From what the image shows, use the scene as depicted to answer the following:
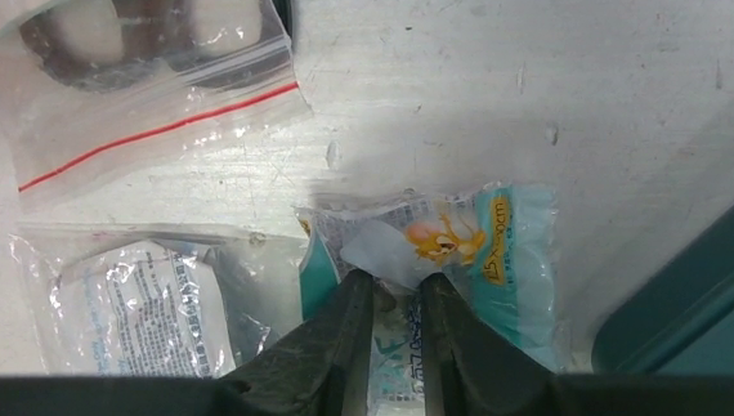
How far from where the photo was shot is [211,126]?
0.141m

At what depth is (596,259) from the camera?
0.143 m

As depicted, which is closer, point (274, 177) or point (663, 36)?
point (663, 36)

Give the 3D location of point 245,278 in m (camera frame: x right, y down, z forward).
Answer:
(-0.033, 0.020, 0.158)

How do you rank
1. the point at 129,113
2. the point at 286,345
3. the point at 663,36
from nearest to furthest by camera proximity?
1. the point at 286,345
2. the point at 663,36
3. the point at 129,113

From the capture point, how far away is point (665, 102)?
4.94 inches

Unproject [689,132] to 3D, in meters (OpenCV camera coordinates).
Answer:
(0.077, -0.018, 0.127)

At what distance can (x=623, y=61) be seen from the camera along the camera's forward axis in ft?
0.404

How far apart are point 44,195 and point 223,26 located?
0.070 meters

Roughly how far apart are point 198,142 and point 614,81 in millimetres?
101

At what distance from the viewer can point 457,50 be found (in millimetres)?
127

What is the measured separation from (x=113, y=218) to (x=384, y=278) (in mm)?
76

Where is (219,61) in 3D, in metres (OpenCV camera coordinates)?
(-0.034, -0.034, 0.133)

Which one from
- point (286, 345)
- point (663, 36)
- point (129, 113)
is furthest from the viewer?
point (129, 113)

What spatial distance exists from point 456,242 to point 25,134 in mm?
112

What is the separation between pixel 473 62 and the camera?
5.01 inches

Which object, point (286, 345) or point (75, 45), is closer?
point (286, 345)

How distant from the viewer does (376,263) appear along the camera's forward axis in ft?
0.443

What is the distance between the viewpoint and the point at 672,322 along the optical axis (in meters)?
0.122

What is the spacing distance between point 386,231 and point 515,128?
0.130ft

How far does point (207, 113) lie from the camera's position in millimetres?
140

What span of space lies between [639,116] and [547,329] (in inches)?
2.24

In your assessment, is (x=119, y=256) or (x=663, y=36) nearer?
(x=663, y=36)
